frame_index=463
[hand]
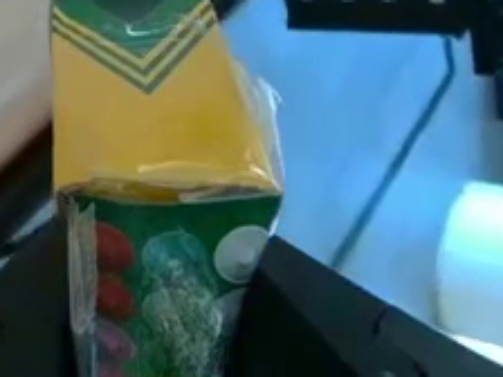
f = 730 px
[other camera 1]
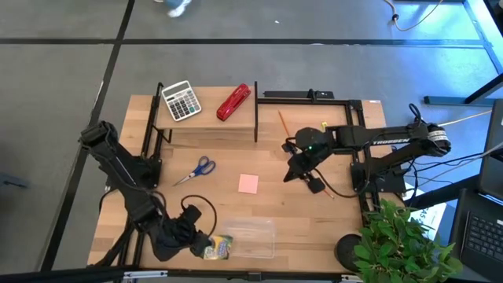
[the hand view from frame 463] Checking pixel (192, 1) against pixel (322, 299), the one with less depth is pixel (322, 299).
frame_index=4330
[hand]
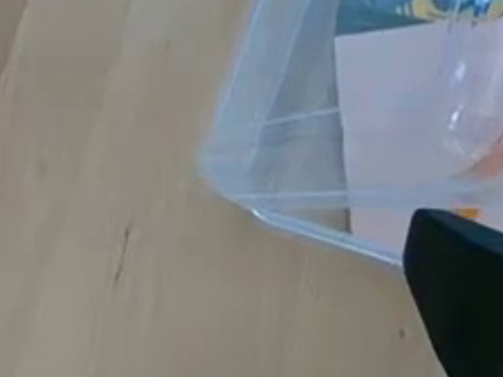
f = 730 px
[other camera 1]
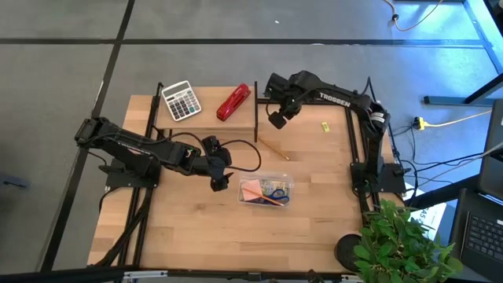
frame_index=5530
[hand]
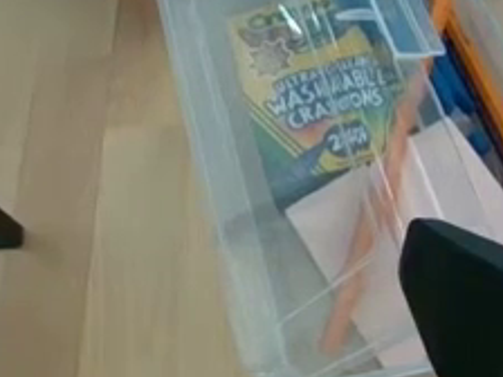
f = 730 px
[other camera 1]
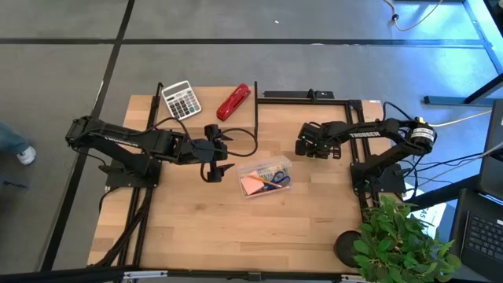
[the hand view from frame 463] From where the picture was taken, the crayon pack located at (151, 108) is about nine centimetres away.
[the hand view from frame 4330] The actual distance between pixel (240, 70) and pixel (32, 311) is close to thirteen centimetres.
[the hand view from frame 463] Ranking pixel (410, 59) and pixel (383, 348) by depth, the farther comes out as pixel (410, 59).
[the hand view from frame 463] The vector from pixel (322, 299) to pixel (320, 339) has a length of one centimetre.
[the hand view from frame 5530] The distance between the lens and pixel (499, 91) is thirty-six centimetres.
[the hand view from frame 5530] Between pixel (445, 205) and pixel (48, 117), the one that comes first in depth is pixel (445, 205).
